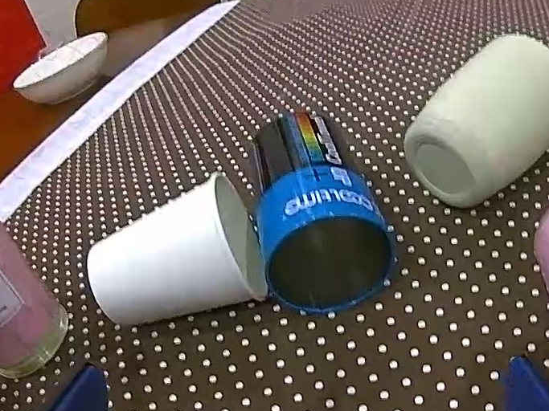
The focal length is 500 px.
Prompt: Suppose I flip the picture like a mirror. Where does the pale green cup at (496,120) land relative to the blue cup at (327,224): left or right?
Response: left

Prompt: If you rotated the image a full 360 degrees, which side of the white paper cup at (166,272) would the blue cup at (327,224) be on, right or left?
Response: right

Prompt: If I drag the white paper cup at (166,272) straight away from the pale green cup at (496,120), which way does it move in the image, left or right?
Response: left

